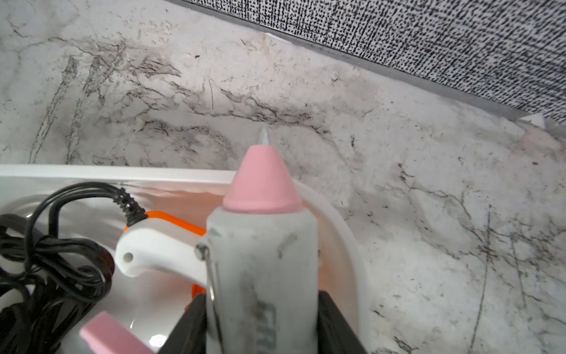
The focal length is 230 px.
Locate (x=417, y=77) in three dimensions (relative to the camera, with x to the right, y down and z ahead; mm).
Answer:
(118, -82, 217)

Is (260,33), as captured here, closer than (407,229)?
No

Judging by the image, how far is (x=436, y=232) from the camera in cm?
19.0

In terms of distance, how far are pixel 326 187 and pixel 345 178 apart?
17mm

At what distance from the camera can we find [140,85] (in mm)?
196

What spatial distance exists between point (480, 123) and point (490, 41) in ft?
0.19

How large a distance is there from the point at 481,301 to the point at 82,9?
42.0 cm

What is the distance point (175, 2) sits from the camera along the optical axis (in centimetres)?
21.9

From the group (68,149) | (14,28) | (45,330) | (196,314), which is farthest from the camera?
(14,28)

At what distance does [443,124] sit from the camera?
0.691ft

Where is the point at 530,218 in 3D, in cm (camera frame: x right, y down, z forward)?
(19.1, 3.0, 19.9)

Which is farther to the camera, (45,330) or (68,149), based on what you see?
(68,149)

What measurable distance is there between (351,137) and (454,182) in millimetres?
88

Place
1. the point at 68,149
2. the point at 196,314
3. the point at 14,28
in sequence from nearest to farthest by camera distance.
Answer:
1. the point at 196,314
2. the point at 68,149
3. the point at 14,28

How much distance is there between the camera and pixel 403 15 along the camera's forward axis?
19.4 cm

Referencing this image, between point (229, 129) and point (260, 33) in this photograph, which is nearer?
point (229, 129)

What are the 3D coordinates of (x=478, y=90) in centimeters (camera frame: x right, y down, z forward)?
(17.9, -7.4, 23.2)

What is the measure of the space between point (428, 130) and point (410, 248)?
9.5 centimetres

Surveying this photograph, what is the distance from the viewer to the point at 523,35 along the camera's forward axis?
18.6 cm

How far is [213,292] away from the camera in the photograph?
0.212 ft

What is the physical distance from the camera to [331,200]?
189 millimetres

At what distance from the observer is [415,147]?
20.4cm

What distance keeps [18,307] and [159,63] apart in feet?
0.64
